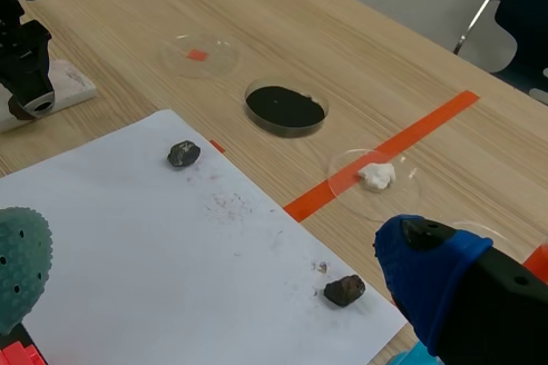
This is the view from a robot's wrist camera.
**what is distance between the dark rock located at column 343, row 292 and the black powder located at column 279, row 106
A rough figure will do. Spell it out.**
Twenty-two centimetres

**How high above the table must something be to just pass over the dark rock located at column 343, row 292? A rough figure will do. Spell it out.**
Two centimetres

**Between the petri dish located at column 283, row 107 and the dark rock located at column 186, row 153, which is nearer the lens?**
The dark rock

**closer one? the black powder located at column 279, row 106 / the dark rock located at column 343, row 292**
The dark rock

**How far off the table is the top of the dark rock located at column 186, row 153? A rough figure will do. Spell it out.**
Two centimetres

